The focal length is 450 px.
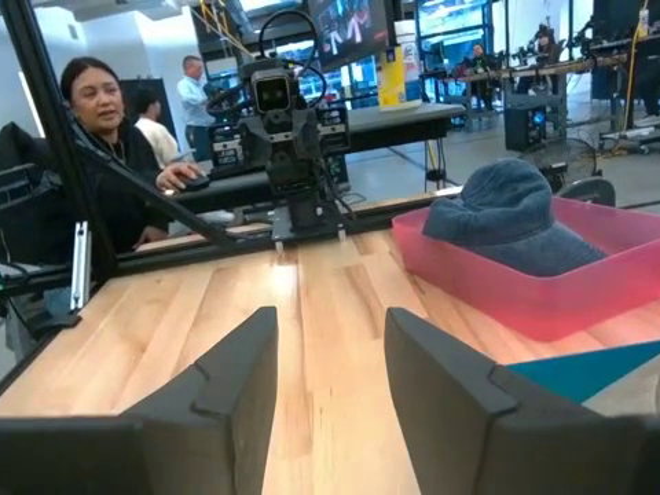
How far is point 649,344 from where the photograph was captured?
260 millimetres

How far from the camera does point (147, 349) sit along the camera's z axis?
1.628 ft

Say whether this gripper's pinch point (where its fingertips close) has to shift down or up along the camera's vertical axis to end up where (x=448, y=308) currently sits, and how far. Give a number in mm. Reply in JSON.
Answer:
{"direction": "down", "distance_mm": 46}

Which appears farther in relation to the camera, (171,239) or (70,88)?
(70,88)

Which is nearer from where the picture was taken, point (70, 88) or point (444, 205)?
point (444, 205)

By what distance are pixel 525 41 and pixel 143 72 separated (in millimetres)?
3409

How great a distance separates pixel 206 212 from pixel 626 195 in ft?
8.865

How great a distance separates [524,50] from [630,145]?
1174 mm

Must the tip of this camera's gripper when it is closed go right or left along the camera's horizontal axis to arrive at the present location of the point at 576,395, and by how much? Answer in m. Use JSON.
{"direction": "right", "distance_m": 0.135}

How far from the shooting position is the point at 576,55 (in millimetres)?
3649

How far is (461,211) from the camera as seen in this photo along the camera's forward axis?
0.485 metres

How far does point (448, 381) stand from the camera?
0.243 ft

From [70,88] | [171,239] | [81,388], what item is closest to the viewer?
[81,388]

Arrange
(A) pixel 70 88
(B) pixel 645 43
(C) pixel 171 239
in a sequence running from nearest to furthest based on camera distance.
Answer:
(C) pixel 171 239
(A) pixel 70 88
(B) pixel 645 43

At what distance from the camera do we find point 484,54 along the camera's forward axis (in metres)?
4.194

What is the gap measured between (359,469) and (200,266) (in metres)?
0.505

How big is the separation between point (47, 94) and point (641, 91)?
398.1cm

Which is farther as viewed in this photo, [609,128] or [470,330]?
[609,128]

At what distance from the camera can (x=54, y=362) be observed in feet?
1.640

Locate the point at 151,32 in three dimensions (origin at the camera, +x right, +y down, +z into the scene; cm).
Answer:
(-160.0, -193.4, 388.5)

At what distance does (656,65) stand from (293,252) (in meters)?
3.698

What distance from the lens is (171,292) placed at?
25.57 inches

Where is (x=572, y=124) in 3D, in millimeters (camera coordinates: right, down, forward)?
(1879, -957, 3609)

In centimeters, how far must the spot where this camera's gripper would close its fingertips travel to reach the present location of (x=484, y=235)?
38.8

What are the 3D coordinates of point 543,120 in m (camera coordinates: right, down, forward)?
(1.638, -0.979, 3.560)

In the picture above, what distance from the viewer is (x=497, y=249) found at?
0.460m

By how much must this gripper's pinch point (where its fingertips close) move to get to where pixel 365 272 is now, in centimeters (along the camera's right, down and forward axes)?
(4.4, 1.5, 49.6)
